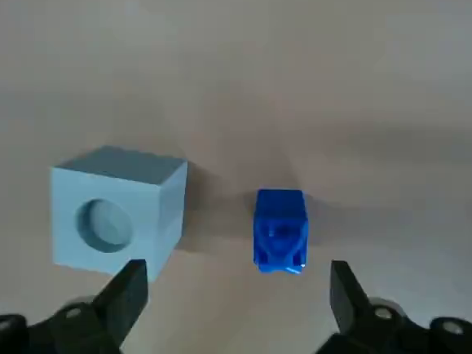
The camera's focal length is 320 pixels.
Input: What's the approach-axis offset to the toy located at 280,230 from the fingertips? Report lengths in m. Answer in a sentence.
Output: Moving straight along its axis, the tool tip reaches the level of the toy located at 280,230 after 0.100 metres.
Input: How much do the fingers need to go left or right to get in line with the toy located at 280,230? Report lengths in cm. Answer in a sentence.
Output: Relative to the jaws, the side-to-side position of the toy located at 280,230 is 2.6 centimetres to the right.
